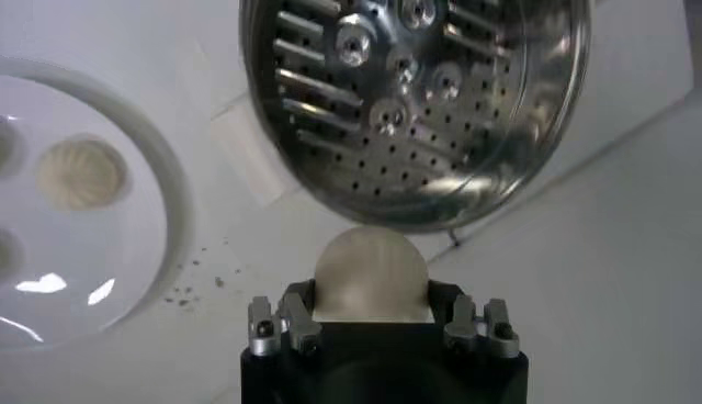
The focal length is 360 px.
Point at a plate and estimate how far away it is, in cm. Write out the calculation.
Position in the image: (81, 258)
Opposite edges: (83, 103), (83, 335)
Size in the image = 335 - 103 = 232 px
True size ~ 29.2 cm
Depth = focal length * true size / size in the image = 360 * 29.2 / 232 = 45.3 cm
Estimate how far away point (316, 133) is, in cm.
34.4
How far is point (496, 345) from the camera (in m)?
0.149
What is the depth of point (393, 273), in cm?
22.7
